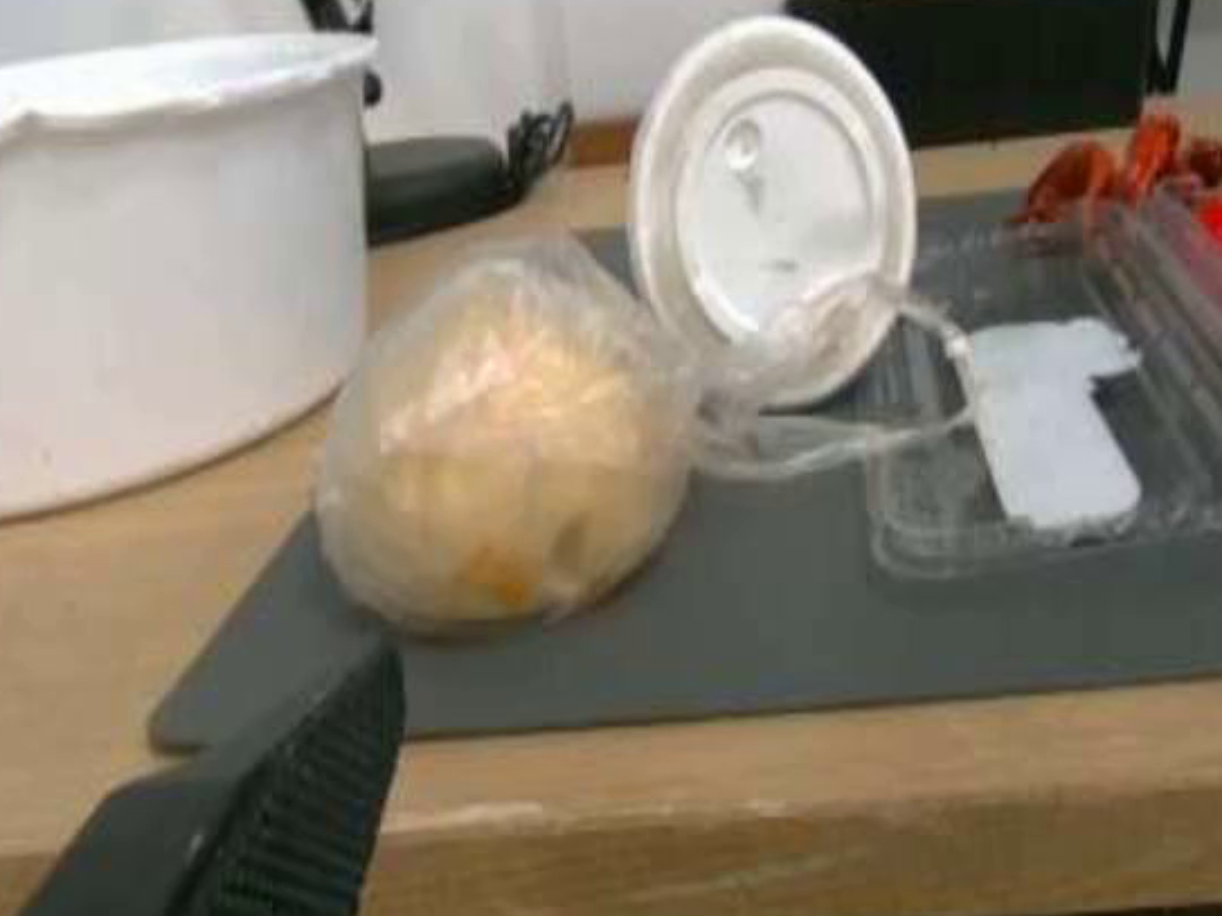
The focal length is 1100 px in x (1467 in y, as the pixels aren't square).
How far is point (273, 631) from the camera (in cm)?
27.2
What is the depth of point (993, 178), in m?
0.625
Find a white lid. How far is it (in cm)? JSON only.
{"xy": [770, 160], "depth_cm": 33.1}
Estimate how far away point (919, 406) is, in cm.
32.8
